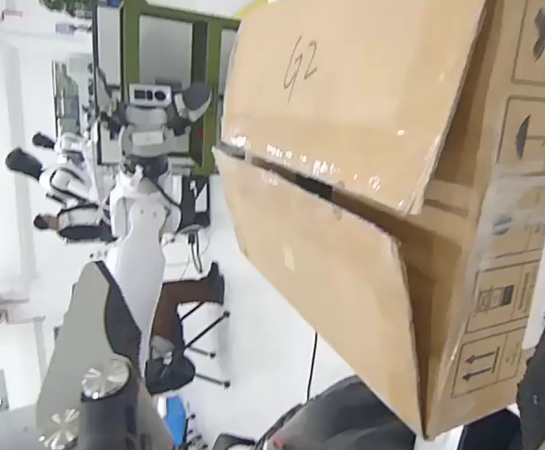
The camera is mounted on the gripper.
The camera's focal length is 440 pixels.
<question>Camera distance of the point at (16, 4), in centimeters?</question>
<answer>561.8 cm</answer>
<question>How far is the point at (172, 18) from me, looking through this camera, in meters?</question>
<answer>1.845 m</answer>
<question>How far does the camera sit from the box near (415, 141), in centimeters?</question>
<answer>19.5 cm</answer>
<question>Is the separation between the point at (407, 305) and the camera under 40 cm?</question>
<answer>Yes</answer>
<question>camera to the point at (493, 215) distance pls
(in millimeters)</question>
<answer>184 mm</answer>
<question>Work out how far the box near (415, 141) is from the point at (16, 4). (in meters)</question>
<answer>6.743 m</answer>
